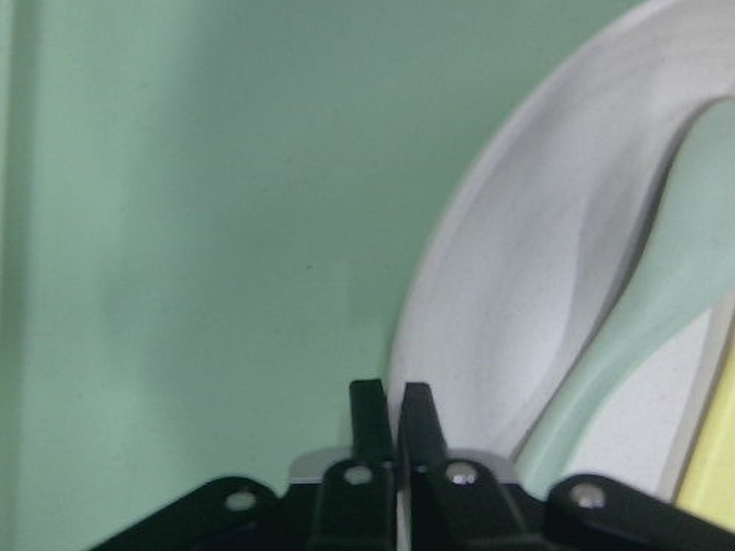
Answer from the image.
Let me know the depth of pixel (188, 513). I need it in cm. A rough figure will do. The camera sees pixel (188, 513) at a depth of 11 centimetres.
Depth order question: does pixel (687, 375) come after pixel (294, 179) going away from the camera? yes
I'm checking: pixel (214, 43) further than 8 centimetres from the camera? yes
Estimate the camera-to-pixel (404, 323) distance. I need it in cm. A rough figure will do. The depth of pixel (404, 323) is 16 centimetres.
